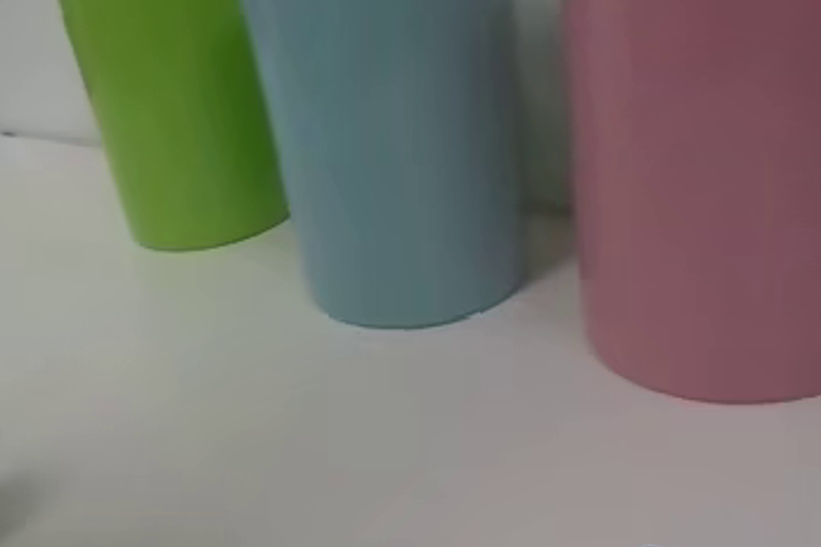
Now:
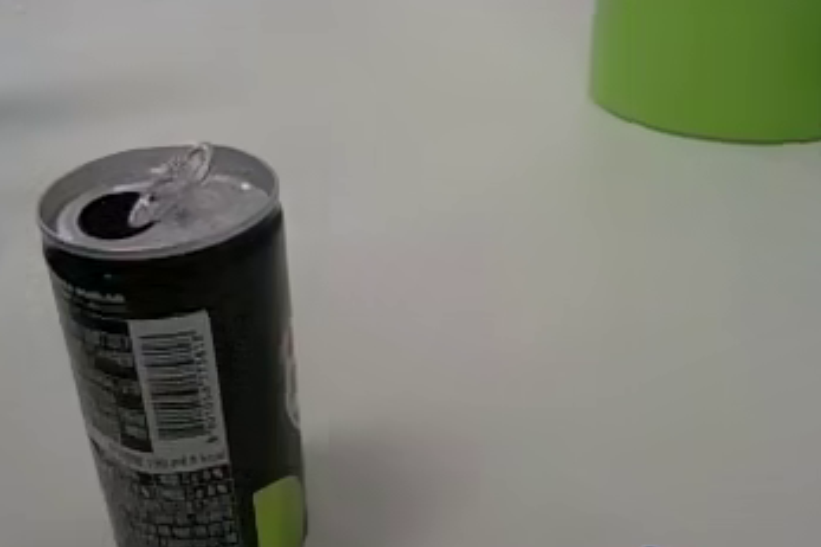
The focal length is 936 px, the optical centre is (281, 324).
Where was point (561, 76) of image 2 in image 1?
[111, 227]
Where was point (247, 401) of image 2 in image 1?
out of view
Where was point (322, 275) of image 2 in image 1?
out of view
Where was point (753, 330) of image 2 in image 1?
[208, 355]
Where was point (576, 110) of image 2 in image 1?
[120, 248]
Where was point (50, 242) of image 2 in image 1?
out of view
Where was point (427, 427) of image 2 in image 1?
[39, 457]
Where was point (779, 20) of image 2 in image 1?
[206, 174]
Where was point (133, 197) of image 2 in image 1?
out of view
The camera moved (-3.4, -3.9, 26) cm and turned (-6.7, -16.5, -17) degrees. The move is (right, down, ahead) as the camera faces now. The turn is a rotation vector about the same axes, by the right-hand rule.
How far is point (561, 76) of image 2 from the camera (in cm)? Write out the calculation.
Match in image 1: (111, 227)
Lens distortion: small
Corrected for the turn = (111, 227) rotated by (6.7, 16.5, 17) degrees = (431, 110)
Parallax in x = 431 - 561 = -130 px
Pixels from centre = 431 - 281 = 150 px
Depth = (focal length · move right - pixels from centre · move ahead) / parallax = (936 · (-3.4) - 150 · 26) / (-130) = (-3182.4 - 3900) / (-130) = -7082.4 / (-130) = 54.5 cm
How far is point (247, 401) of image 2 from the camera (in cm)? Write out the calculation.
Match in image 1: out of view, so can't triangulate
Depth ≈ 20.3 cm
